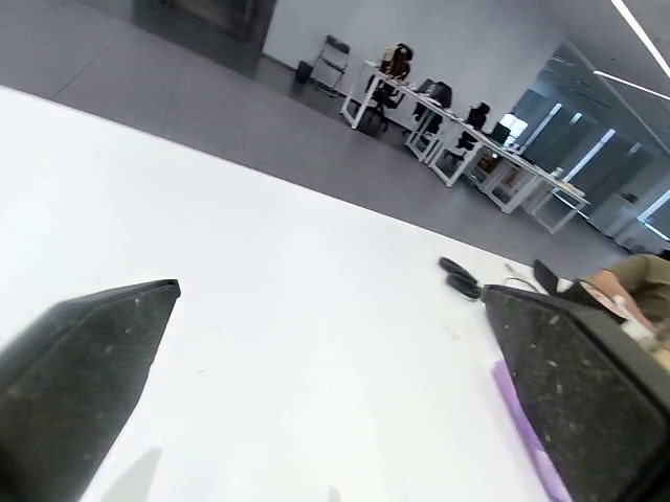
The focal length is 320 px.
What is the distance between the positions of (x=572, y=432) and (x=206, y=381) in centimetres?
16.8

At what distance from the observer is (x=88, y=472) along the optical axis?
64 millimetres

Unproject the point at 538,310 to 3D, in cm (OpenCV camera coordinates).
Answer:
(4.8, 1.0, 7.4)

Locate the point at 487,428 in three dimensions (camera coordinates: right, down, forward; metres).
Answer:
(0.123, 0.128, 0.256)

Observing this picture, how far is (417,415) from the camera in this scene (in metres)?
0.230

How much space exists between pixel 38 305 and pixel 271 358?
129 millimetres

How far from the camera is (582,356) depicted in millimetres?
62

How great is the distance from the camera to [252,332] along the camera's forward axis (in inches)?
8.59

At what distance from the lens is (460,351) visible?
1.037 feet

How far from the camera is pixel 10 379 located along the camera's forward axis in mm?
46

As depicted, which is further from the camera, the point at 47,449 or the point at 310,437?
the point at 310,437

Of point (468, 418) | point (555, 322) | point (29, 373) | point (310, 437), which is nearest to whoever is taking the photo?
point (29, 373)

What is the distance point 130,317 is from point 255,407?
12.3cm

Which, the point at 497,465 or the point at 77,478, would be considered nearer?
the point at 77,478

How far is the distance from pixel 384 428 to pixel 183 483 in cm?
12.3

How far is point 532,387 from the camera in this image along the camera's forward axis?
0.076m

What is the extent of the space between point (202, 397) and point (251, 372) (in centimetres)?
3.2

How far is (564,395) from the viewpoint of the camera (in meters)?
0.066

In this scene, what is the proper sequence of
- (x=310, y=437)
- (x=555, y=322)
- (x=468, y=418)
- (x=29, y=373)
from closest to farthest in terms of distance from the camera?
(x=29, y=373) → (x=555, y=322) → (x=310, y=437) → (x=468, y=418)

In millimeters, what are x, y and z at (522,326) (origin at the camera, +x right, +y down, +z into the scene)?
(48, 14, 80)

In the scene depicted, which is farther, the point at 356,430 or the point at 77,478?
the point at 356,430

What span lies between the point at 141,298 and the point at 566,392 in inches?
3.94

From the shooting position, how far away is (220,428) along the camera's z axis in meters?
0.163
